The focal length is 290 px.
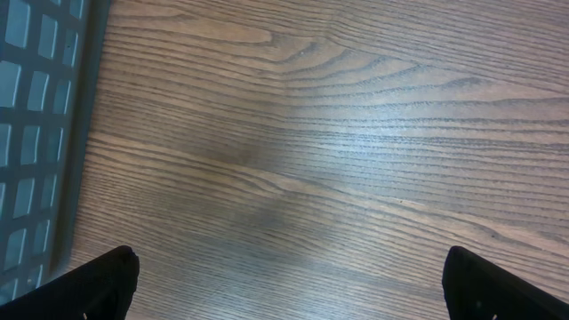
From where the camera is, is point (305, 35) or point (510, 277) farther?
point (305, 35)

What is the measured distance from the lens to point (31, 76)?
0.180 m

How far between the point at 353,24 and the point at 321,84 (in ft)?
0.195

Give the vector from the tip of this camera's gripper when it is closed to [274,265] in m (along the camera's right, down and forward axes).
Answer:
(-0.010, 0.062, 0.169)

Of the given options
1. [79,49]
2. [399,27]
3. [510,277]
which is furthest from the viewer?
[399,27]

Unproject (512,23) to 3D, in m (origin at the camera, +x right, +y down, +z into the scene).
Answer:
(0.195, -0.119, 0.246)

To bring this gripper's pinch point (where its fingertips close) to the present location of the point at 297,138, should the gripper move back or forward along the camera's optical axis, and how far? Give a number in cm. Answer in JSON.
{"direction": "forward", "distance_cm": 16.2}

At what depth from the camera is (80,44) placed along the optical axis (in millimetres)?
219

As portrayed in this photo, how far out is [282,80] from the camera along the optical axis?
256 millimetres

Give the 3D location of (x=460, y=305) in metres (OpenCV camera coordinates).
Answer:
(0.050, 0.041, 0.081)

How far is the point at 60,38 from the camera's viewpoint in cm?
19.7

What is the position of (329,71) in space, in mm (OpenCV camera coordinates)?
(38, -79, 254)

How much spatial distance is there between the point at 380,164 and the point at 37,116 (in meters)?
0.261

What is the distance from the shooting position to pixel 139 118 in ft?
0.859

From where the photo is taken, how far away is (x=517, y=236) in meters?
0.254

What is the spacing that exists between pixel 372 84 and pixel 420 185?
9.9cm

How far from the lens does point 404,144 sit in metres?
0.255

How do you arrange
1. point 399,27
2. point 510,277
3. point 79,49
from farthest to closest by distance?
point 399,27 > point 79,49 > point 510,277

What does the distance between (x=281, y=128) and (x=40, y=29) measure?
17.8cm

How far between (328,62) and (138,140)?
186 millimetres

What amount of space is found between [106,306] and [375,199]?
0.735 feet

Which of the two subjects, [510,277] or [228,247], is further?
[228,247]

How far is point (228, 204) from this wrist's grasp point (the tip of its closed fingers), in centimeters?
17.5

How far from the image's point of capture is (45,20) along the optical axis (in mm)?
183

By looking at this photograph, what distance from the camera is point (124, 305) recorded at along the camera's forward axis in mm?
82

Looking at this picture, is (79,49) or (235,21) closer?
(79,49)

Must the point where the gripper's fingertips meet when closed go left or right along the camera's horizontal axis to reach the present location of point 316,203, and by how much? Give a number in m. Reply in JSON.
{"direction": "right", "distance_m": 0.029}
